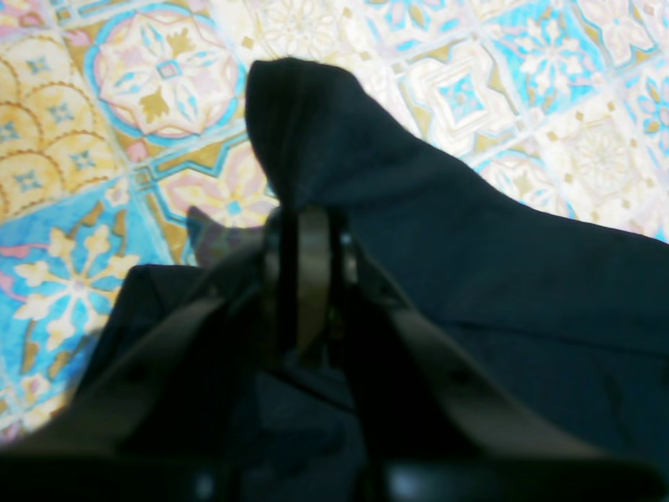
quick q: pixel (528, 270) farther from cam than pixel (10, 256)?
Yep.

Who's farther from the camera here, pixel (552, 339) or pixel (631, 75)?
That would be pixel (631, 75).

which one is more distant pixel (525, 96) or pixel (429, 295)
Pixel (525, 96), by depth.

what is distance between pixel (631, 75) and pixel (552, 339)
Around 24.6 centimeters.

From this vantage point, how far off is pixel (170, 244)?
20.4 centimeters.

